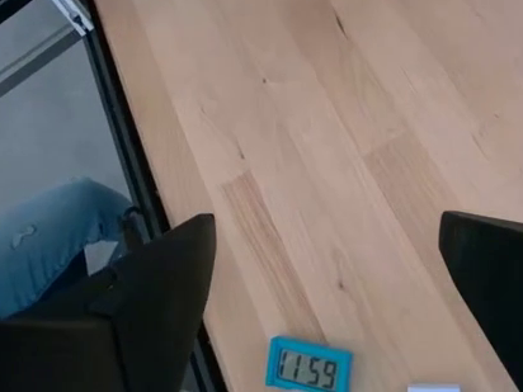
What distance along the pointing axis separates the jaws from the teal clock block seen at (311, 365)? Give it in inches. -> 5.5 in
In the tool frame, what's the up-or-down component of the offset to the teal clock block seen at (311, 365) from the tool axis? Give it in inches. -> down by 7.8 in
